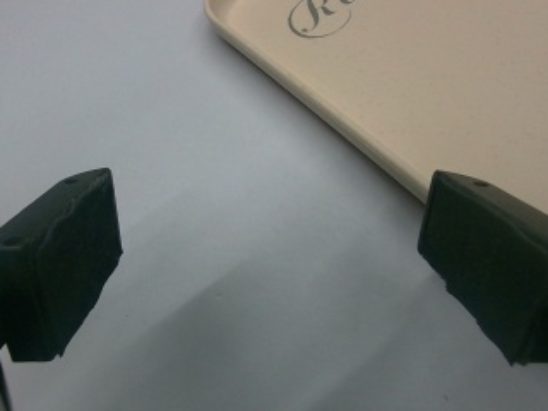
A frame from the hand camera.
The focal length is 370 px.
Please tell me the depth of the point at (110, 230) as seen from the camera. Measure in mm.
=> ~83 mm
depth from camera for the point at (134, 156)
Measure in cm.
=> ~14.8 cm
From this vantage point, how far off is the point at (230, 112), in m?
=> ~0.156 m
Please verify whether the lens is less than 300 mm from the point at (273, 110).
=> Yes
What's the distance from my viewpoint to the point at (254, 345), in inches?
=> ~4.2 in
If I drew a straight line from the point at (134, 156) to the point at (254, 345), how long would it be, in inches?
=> ~3.5 in
